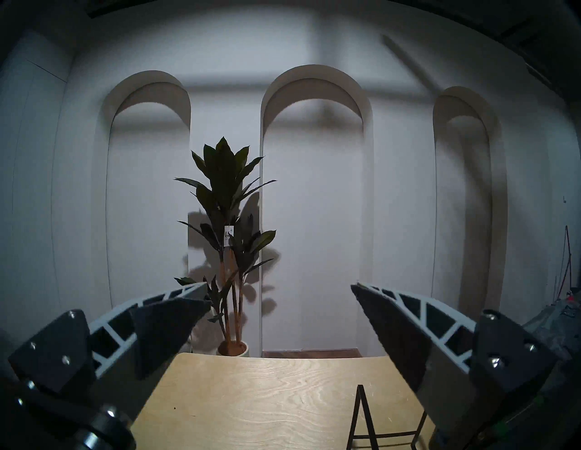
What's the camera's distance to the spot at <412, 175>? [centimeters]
about 151.9 centimeters
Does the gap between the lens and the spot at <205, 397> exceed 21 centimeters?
yep
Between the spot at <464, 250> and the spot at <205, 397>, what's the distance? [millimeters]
about 2191 millimeters
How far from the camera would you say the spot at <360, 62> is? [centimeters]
about 148.2 centimeters
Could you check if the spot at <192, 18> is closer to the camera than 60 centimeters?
nope
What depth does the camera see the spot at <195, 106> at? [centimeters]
about 144.7 centimeters
